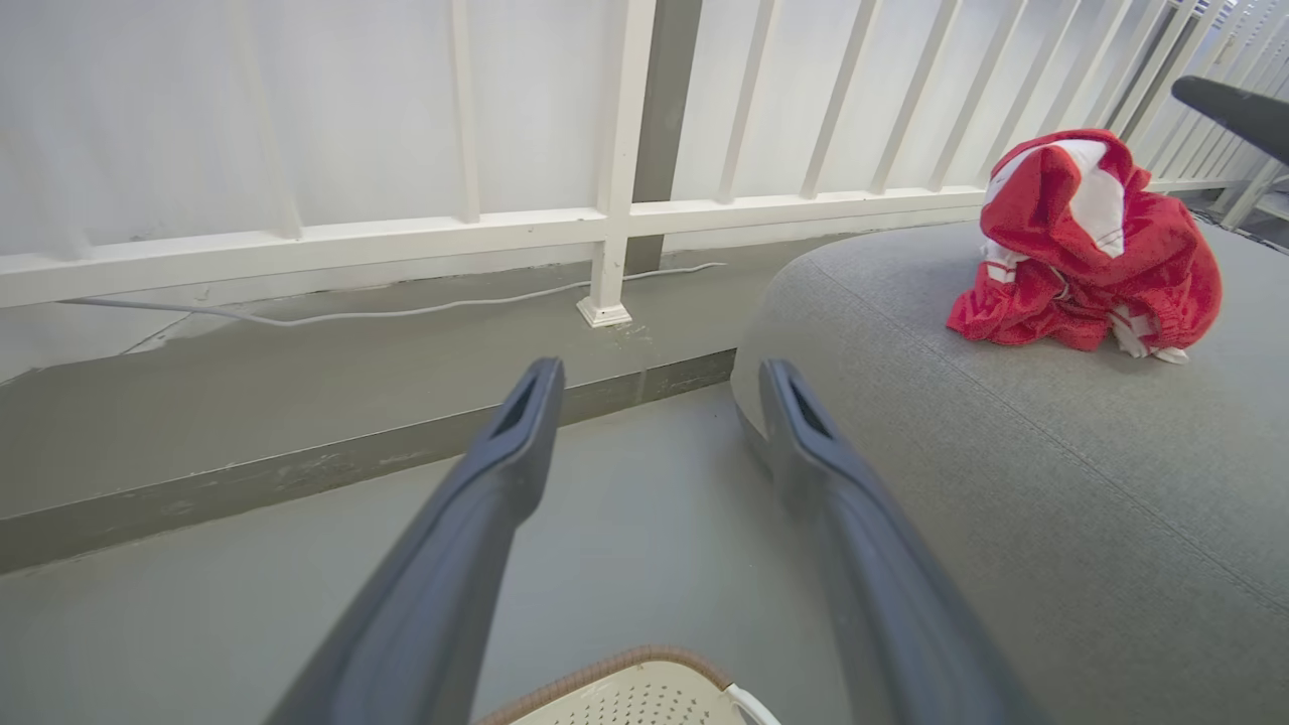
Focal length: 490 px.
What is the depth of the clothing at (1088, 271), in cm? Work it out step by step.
Real size ≈ 17.4 cm
Opposite edges: (1080, 349), (1103, 130)
Size in the image = √((1103 − 1080)² + (349 − 130)²) = 220 px
Depth = focal length × real size / size in the image = 490 × 17.4 / 220 = 38.8 cm
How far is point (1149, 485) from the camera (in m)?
0.322
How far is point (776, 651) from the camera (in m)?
0.509
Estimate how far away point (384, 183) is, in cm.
77.6
